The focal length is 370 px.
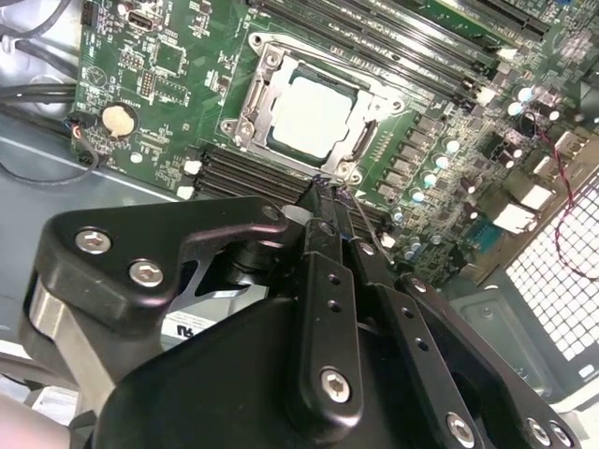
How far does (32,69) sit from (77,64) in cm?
3.3

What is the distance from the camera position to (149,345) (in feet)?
0.223

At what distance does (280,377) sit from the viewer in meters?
0.067

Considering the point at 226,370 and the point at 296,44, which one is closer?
the point at 226,370

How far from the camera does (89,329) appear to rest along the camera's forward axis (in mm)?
65

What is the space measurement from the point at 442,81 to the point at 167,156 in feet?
0.605

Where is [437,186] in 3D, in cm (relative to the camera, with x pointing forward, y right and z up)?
(26.3, 9.9, 2.6)

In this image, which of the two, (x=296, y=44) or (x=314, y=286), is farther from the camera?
(x=296, y=44)

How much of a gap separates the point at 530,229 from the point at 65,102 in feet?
1.055

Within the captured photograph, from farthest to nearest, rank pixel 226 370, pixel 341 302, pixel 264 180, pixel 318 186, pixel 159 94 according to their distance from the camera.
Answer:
pixel 264 180 > pixel 159 94 > pixel 318 186 > pixel 341 302 > pixel 226 370

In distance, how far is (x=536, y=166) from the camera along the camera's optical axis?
237mm

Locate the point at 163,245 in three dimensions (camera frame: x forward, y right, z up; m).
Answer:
(0.078, -0.028, -0.005)

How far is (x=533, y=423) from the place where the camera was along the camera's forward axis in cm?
7.8

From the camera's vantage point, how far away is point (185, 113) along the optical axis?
23.9cm

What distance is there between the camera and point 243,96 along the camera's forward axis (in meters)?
0.232

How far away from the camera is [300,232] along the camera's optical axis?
0.120 meters

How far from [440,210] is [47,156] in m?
0.278

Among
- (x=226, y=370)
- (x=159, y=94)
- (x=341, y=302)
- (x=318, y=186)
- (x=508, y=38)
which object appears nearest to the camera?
(x=226, y=370)

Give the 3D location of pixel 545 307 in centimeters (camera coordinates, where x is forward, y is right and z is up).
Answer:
(21.8, 14.7, -5.0)

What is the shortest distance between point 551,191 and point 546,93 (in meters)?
0.061

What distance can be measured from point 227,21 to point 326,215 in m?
0.144

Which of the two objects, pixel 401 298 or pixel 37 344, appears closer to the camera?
pixel 37 344

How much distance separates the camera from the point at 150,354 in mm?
67
